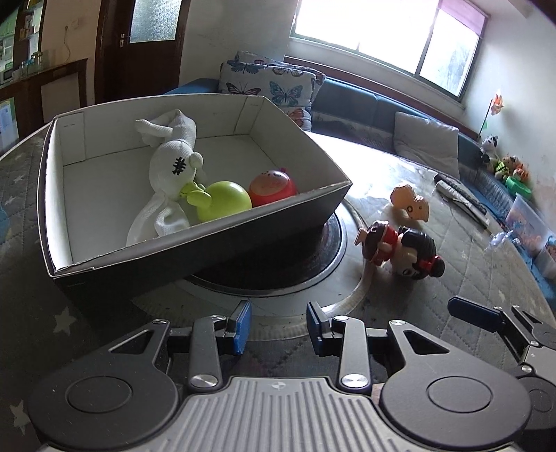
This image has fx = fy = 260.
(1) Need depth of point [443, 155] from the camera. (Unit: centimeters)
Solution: around 162.3 cm
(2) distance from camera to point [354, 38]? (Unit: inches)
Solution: around 74.1 in
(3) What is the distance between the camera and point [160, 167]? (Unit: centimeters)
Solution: around 20.7 cm
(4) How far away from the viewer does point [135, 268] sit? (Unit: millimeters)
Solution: around 145 mm
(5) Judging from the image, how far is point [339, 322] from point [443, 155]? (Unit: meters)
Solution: around 2.093 m
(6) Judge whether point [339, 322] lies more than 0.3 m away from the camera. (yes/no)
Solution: no
